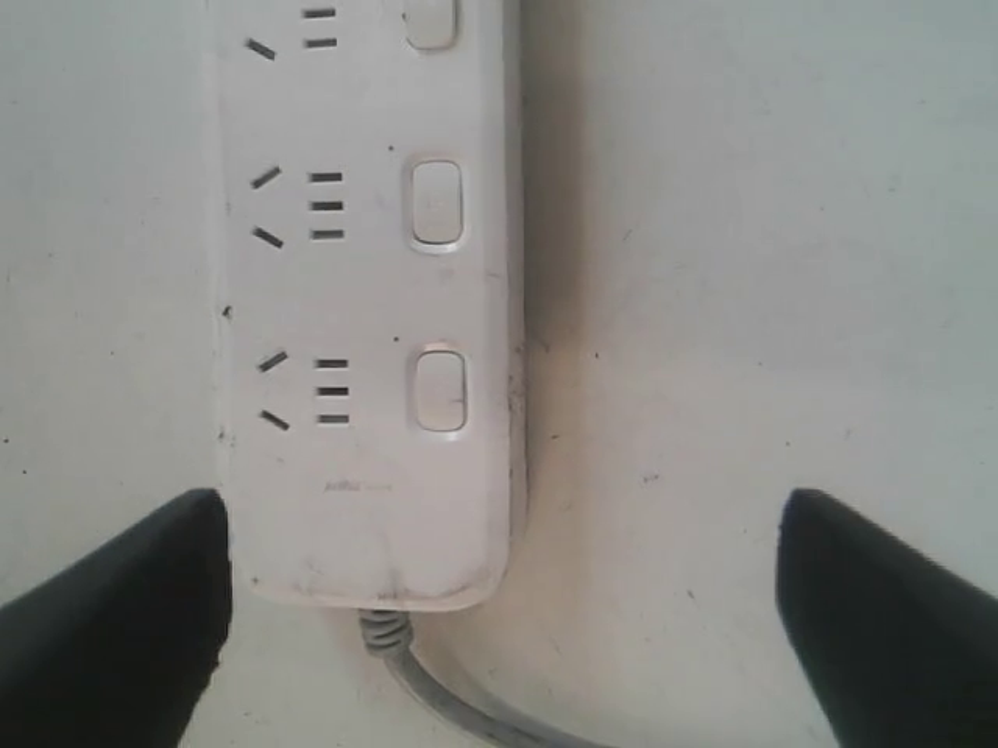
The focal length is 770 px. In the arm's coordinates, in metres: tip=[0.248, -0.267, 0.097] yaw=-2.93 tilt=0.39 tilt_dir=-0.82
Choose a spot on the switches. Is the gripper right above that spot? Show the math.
Switches: at (438, 390)
Going straight down, the gripper lands at: (563, 459)
Offset right in the image ≈ -0.022 m
Offset up in the image ≈ 0.019 m
Image right, in the arm's axes = (cos(yaw), sin(yaw)) = (cos(-2.93), sin(-2.93)) = (-0.978, -0.210)
Image up, in the arm's axes = (-sin(yaw), cos(yaw)) = (0.210, -0.978)
Move = offset right × image right + offset up × image up = -0.022 × (-0.978, -0.210) + 0.019 × (0.210, -0.978) = (0.026, -0.014) m
Goal = tip + move = (0.248, -0.267) + (0.026, -0.014) = (0.274, -0.281) m
Length of the move = √(0.026² + (-0.014)²) = 0.030 m
Lined up (within 0.02 m)? 0.030 ≥ 0.02, so no
